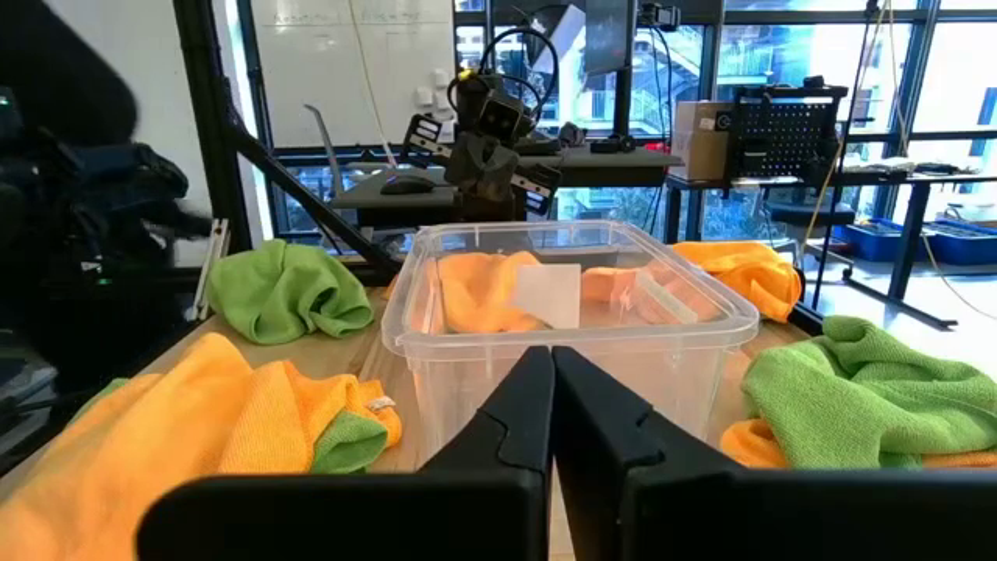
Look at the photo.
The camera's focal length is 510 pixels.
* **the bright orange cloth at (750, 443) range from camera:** 34.0 cm
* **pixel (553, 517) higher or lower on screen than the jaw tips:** Lower
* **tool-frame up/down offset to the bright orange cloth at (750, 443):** 16.7 cm down
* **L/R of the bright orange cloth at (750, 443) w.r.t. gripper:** Right
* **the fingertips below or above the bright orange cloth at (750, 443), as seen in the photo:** Above
